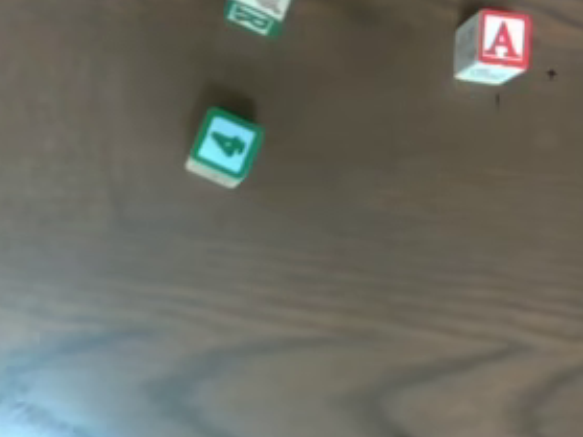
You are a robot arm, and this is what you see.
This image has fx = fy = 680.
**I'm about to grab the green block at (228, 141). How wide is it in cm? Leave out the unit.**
3.0

